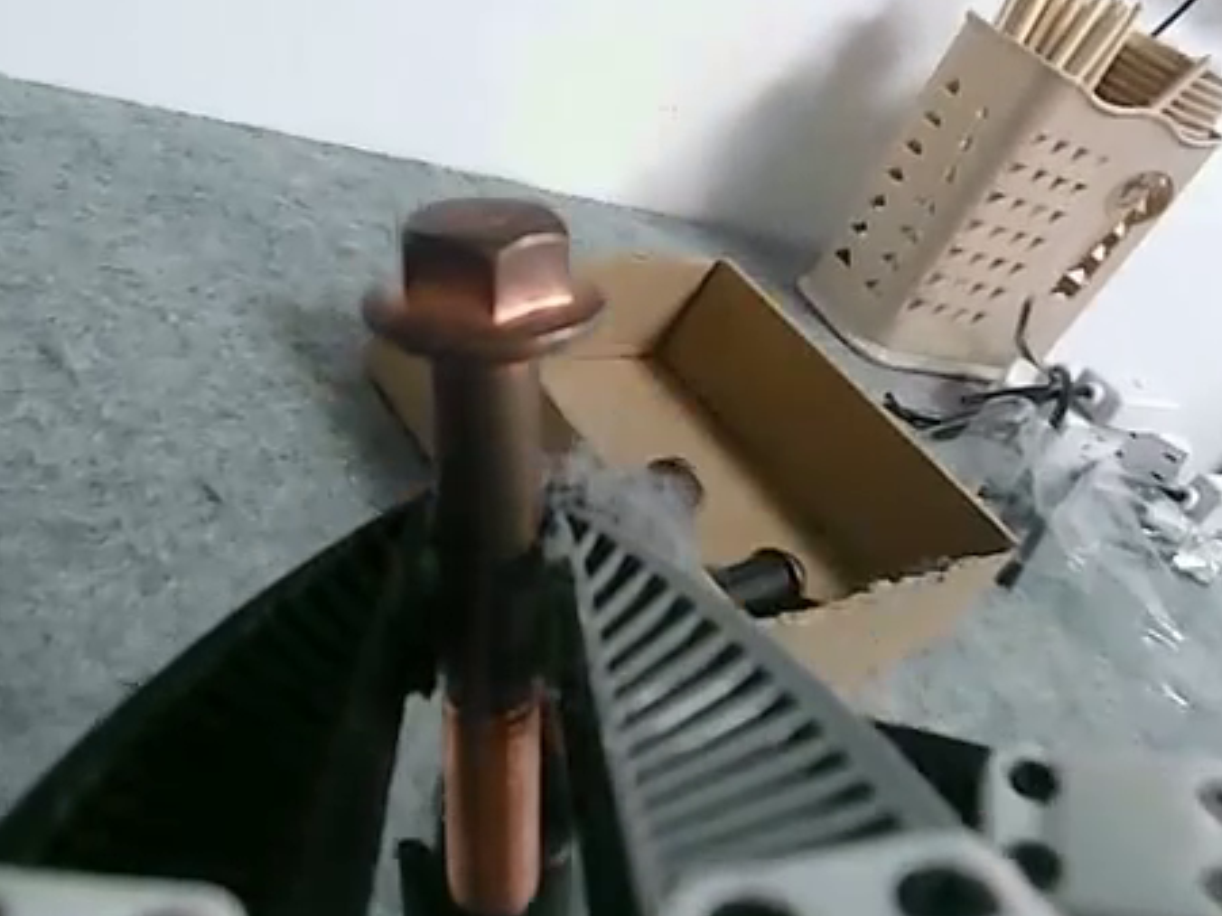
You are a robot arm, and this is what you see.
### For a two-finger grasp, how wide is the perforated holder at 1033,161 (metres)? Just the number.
0.206

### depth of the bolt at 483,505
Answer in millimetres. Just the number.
108

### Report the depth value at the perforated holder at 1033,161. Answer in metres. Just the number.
0.580

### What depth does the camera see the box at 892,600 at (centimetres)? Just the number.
34.2

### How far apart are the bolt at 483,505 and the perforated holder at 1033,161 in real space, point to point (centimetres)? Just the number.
54.0

